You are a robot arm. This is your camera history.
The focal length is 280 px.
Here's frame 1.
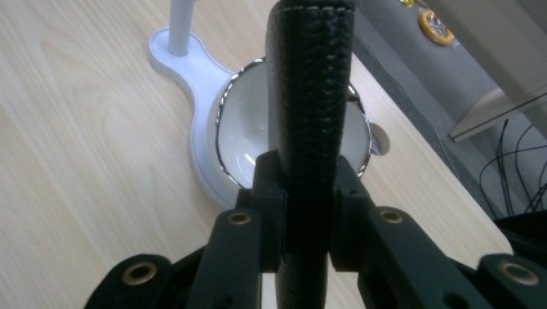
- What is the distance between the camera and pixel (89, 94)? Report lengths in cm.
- 25.9 centimeters
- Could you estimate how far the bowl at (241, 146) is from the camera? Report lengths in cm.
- 23.1 centimeters
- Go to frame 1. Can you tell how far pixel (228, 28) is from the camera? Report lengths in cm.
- 35.5 centimeters
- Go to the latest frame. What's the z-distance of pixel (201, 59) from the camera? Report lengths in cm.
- 30.4 centimeters
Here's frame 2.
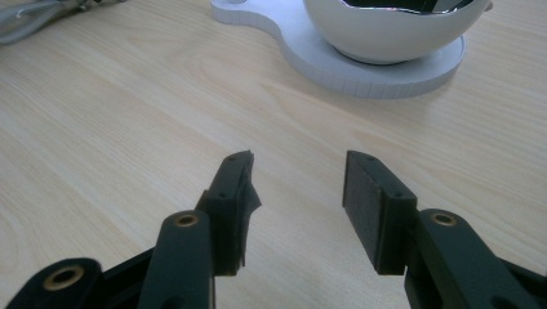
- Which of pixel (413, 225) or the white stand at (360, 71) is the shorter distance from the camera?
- pixel (413, 225)
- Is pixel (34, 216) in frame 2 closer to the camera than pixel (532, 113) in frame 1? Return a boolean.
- true
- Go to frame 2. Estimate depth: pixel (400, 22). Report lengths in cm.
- 17.3 centimeters
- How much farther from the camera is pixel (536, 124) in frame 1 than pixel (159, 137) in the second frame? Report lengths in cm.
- 101.8 centimeters
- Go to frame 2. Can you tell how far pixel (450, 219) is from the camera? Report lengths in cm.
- 6.9 centimeters
